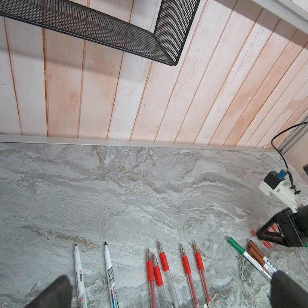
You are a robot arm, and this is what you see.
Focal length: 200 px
Operator: What is the distance that the fingertips are from the pens near x=186, y=264? No need to be exact.
Robot: 12 in
